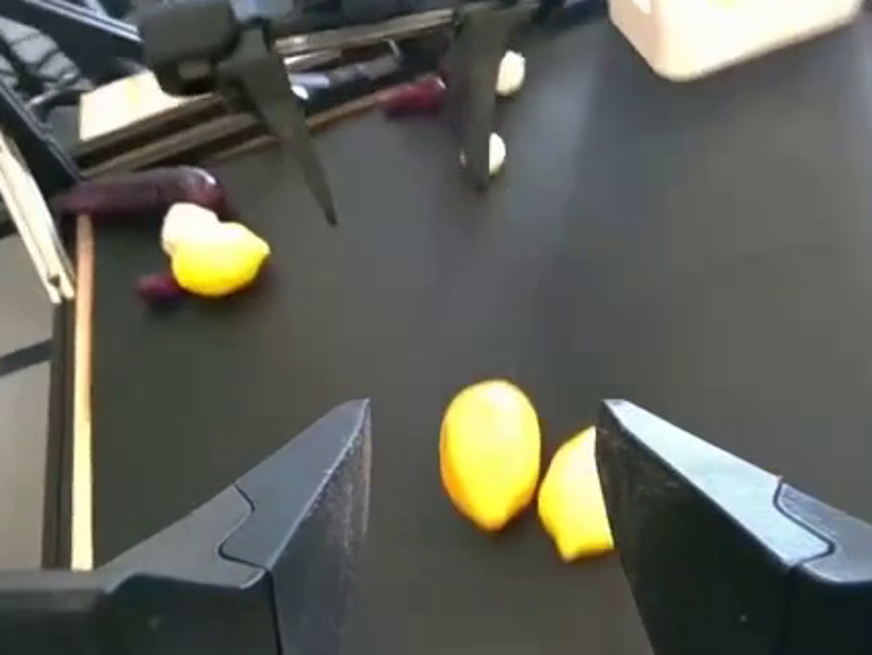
Input: Please work out how wide the yellow lemon at (x=492, y=426) is.
[A] 3.6 cm
[B] 2.4 cm
[C] 5.4 cm
Output: C
Input: Farther one, the yellow lemon at (x=492, y=426) or the white basket at (x=692, y=33)?
[A] the white basket
[B] the yellow lemon
Output: A
Input: How big is the yellow lemon at (x=492, y=426) along its longest side?
[A] 13.4 cm
[B] 8.1 cm
[C] 22.2 cm
[D] 4.9 cm
Output: B
Input: Now find how far the white basket at (x=692, y=33) is from the yellow lemon at (x=492, y=426).
[A] 11.7 cm
[B] 36.9 cm
[C] 20.8 cm
[D] 6.6 cm
Output: B
